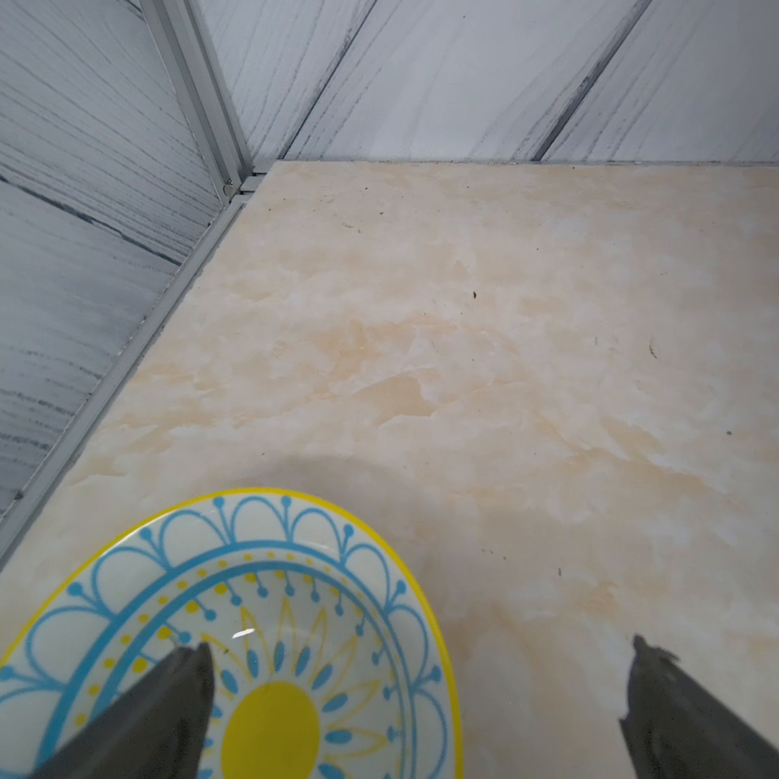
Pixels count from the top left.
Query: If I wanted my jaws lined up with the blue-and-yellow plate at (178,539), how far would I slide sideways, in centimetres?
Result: left 6.8cm
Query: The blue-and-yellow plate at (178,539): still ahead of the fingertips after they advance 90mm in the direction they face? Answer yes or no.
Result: no
